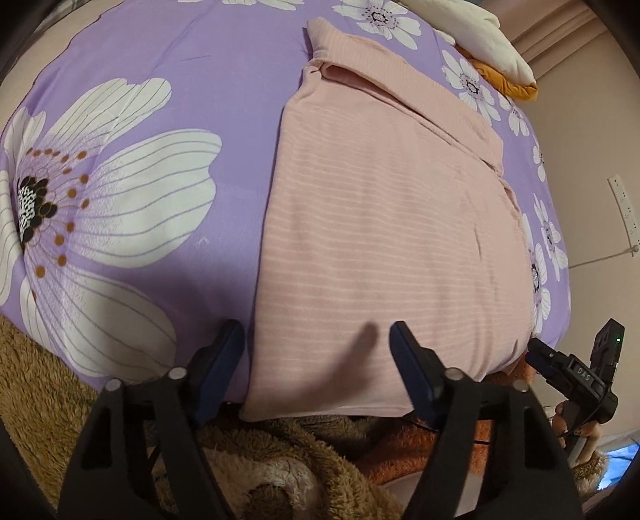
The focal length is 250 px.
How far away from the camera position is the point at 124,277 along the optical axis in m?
0.086

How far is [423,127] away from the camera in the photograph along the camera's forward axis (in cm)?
22.6

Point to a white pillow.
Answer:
(475, 29)

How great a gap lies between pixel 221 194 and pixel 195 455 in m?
0.113

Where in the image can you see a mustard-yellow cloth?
(515, 89)

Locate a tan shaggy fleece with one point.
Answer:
(36,384)

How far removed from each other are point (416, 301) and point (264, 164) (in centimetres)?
12.3

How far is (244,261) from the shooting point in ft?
0.369

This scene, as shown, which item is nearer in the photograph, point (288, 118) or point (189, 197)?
point (189, 197)

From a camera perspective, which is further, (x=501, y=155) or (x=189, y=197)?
(x=501, y=155)

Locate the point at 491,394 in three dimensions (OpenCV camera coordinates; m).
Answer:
(0.059, 0.046, 0.061)

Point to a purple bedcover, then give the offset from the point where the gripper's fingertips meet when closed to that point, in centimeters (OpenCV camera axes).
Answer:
(224,80), offset (-7.2, -17.1, 0.7)

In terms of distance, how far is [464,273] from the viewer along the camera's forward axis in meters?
0.175

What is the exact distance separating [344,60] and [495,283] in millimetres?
264

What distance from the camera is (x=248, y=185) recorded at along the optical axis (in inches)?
4.82

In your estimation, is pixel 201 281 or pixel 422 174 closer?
pixel 201 281

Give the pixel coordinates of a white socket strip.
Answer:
[624, 208]

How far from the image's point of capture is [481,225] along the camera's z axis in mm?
215

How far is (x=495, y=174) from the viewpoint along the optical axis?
0.958 ft

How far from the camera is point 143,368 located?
3.22 inches

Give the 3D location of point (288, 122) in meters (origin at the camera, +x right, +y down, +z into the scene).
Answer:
(-0.022, -0.092, 0.143)

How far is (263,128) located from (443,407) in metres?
0.170
